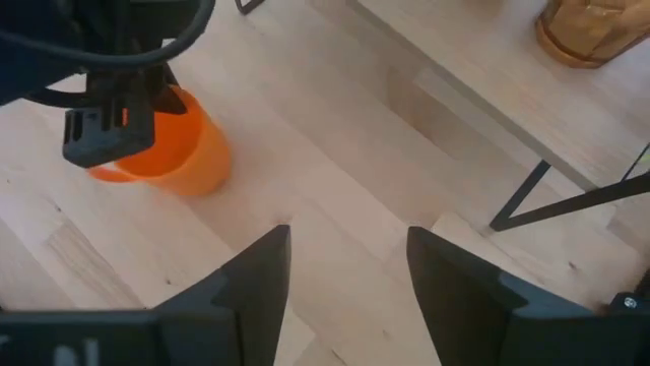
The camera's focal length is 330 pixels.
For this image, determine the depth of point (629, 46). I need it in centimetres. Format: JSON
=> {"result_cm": 20.7}
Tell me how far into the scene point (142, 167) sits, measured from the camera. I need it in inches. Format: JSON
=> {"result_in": 10.2}
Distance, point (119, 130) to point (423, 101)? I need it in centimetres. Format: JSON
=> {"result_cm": 30.9}
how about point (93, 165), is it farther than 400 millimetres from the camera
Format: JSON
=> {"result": false}
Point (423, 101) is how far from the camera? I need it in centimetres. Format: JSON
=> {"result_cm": 38.4}
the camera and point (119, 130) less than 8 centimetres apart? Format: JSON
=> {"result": false}
